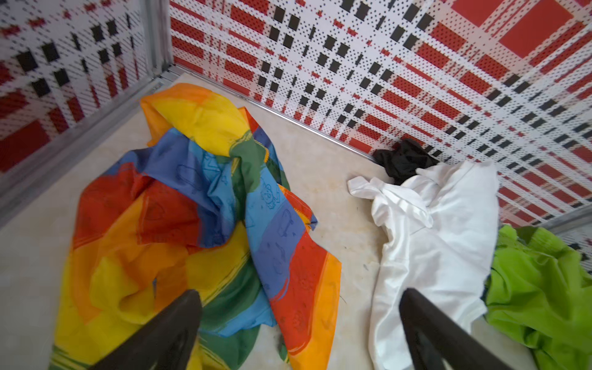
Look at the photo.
Find the left/right offset of the cloth at x=198, y=224 relative to the tips of the gripper. [m] Best guess: 0.105 meters left.
Tell me the along-axis distance from the gripper's tips to the cloth at x=198, y=224. [m] The cloth at x=198, y=224: 0.116 meters.
